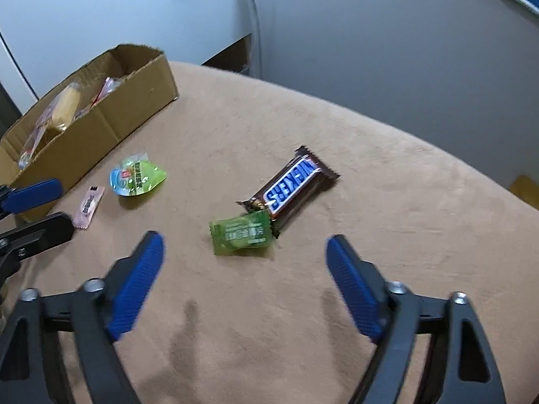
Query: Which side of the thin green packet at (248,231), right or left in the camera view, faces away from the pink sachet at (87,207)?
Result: right
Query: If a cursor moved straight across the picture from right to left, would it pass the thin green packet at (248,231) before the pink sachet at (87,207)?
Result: yes
